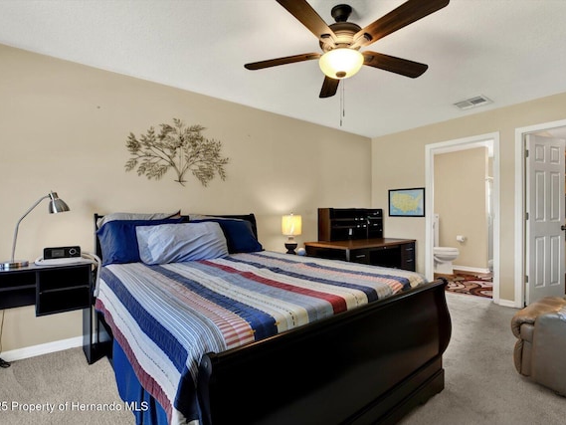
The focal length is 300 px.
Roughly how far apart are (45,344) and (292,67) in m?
3.26

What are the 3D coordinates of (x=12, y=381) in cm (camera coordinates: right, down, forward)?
(-189, 118, 215)

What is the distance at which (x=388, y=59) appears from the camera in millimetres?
1996

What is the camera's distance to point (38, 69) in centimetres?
261

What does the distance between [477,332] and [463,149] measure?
4117 mm

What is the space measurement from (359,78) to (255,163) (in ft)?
5.27

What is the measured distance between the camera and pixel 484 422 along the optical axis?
1656 mm

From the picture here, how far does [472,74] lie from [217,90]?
2617 millimetres

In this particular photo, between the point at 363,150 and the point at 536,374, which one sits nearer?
the point at 536,374

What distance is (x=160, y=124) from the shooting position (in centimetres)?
317

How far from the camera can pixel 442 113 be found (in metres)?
4.09

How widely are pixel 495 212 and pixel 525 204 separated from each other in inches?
12.8

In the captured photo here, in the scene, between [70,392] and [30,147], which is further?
[30,147]

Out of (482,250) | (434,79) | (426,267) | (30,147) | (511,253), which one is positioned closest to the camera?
(30,147)

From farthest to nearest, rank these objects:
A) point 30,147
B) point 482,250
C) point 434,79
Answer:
point 482,250
point 434,79
point 30,147

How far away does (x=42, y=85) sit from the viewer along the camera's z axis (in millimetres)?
2618

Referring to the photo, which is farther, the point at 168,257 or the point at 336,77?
the point at 168,257

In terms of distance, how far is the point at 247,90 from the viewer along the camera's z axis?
3.31 meters

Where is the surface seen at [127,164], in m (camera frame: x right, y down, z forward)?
(-1.52, -0.47, 3.00)

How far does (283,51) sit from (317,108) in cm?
147

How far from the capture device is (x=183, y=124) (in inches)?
131

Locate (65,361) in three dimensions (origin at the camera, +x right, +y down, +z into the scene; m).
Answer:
(-1.73, 1.19, 2.44)

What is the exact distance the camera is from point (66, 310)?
2344 mm
